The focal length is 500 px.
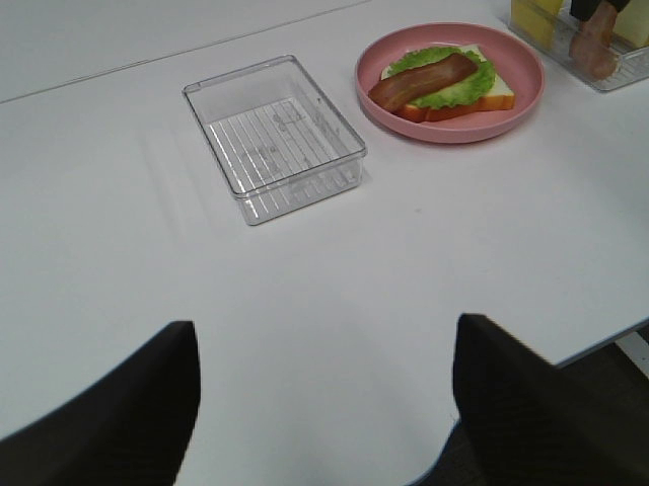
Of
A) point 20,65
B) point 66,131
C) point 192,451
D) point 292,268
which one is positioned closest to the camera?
point 192,451

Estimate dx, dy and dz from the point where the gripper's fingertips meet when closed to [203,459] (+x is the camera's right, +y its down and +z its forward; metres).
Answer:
(-0.080, 0.129, 0.219)

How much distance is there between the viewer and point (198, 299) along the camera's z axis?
0.424 metres

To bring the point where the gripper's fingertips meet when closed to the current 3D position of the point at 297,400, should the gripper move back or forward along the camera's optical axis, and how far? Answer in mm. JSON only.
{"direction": "forward", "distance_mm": 242}

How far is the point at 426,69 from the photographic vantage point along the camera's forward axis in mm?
562

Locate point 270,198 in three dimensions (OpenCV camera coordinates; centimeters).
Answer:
(-4.8, -2.0, 45.9)

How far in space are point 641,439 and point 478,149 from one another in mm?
484

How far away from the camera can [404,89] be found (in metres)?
0.546

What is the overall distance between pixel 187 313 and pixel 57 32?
0.554 m

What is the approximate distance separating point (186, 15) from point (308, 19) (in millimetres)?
187

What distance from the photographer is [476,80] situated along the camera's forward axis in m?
0.555

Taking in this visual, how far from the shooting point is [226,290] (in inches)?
16.88

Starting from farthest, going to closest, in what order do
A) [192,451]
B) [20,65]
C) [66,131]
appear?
1. [20,65]
2. [66,131]
3. [192,451]

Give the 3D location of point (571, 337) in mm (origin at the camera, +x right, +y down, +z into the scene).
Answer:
(188, 89, 383)

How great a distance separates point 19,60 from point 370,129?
1.660 ft

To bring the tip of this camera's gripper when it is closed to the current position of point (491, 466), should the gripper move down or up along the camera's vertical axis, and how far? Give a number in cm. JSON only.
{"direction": "down", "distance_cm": 1.7}

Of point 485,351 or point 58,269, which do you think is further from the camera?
point 58,269

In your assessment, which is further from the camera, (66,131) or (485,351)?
(66,131)

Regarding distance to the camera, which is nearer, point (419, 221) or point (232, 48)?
point (419, 221)

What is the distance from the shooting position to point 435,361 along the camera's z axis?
1.232ft

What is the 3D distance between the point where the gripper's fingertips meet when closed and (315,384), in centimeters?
26.4

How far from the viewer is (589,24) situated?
0.549 m

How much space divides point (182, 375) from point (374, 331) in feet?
0.991

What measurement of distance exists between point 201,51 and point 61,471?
2.266 ft

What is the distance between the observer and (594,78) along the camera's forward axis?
1.904 feet

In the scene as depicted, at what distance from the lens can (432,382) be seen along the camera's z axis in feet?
1.200

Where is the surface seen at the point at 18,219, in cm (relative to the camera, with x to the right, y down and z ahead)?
(-30.0, -0.1, 49.8)
